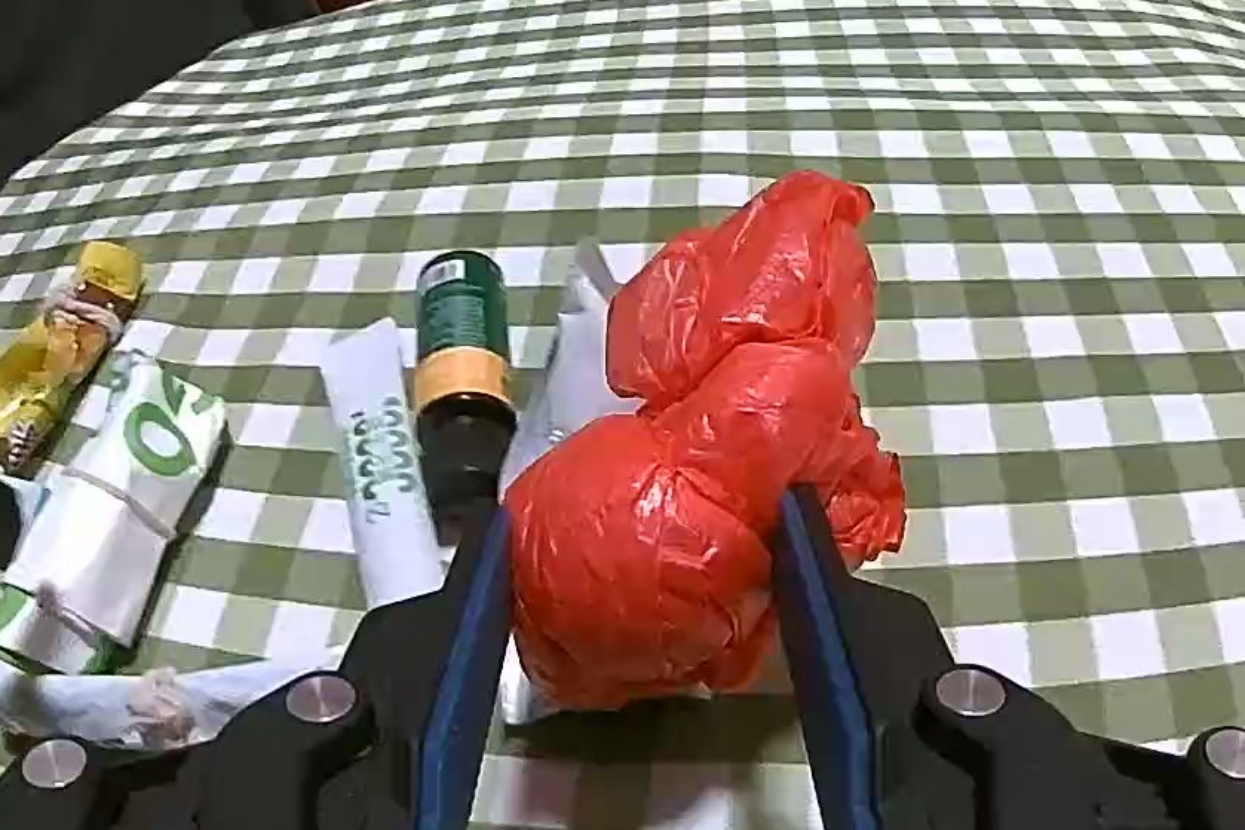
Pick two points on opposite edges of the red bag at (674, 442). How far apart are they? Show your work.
True size ≈ 4.5 cm
Edge pixels: (542, 458), (863, 421)
Size in the image = √((863 - 542)² + (458 - 421)²) = 323 px
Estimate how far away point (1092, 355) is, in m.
0.205
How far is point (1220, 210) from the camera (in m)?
0.238
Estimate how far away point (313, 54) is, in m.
0.426
